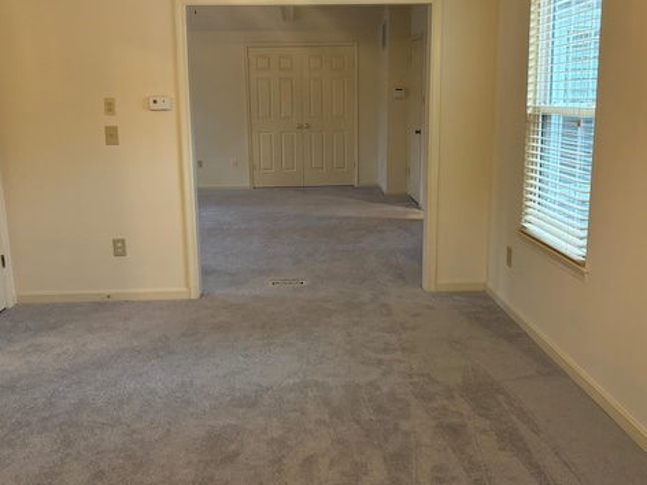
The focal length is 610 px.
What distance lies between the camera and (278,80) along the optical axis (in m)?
8.61

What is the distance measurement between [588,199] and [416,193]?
4.83 meters

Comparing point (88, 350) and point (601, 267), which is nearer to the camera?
point (601, 267)

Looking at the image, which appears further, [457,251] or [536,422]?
[457,251]

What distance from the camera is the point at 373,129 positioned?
8.82m

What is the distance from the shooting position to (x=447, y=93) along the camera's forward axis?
4082 millimetres

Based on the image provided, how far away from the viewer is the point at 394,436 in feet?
8.41

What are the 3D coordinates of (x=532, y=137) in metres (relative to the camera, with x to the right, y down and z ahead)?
(1.20, -0.60, 3.47)

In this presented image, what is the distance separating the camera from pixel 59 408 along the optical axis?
283 centimetres

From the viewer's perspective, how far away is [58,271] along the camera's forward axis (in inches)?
167

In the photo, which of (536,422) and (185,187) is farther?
(185,187)

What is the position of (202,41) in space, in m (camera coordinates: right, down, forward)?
(-1.72, -2.84, 8.46)

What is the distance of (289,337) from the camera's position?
11.8 feet

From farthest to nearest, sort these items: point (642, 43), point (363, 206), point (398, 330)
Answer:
point (363, 206)
point (398, 330)
point (642, 43)

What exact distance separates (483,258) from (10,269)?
10.9 ft

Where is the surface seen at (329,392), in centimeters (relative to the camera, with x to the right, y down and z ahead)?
(3, 71, 294)

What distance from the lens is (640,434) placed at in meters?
2.46

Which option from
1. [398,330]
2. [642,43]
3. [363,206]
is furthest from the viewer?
[363,206]

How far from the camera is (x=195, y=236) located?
4230mm

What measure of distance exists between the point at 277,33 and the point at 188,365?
628cm

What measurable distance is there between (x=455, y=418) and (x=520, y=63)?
2123mm

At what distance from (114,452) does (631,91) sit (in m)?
2.53

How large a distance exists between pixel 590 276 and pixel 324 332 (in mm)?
1530
